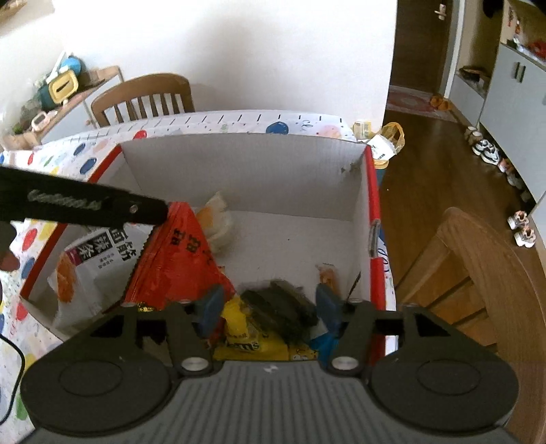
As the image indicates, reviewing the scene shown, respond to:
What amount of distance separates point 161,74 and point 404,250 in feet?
4.085

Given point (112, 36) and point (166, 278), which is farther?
point (112, 36)

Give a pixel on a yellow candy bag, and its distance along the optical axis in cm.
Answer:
(249, 345), 16.2 cm

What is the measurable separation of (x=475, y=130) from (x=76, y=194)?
8.064 ft

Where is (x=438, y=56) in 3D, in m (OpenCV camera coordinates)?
(1.736, -1.767, 1.741)

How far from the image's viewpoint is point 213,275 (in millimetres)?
174

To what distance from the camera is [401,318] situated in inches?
3.01

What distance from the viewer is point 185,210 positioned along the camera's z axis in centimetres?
18.0

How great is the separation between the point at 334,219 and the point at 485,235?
19.9 cm

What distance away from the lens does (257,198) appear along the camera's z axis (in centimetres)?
28.7

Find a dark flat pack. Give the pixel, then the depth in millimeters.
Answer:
(280, 307), 172 millimeters

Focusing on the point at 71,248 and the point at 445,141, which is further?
the point at 445,141

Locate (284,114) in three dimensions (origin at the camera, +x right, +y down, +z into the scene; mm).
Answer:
(28, -216, 450)

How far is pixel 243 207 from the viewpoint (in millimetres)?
304

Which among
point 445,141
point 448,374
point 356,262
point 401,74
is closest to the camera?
point 448,374

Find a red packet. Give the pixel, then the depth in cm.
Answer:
(177,260), 15.9 cm

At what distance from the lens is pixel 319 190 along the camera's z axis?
0.848 feet

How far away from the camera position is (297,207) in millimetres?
284

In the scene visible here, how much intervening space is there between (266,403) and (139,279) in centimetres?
13.5

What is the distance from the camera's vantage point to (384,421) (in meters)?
0.035
